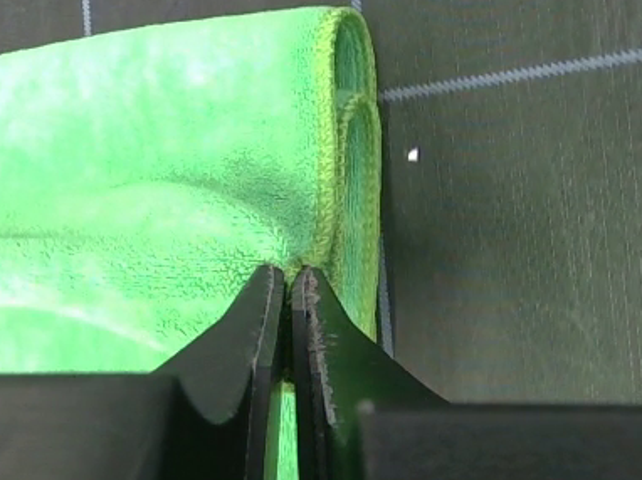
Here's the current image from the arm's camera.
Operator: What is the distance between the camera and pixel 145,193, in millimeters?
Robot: I'd say 179 millimeters.
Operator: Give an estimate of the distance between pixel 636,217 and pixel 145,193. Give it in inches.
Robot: That's roughly 5.3 inches.
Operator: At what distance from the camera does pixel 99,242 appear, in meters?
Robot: Roughly 0.175 meters.
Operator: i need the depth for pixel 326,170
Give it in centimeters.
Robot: 16.2 centimeters or so.
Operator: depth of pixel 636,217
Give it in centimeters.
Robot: Depth: 18.2 centimeters.
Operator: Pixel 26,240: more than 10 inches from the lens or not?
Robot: No
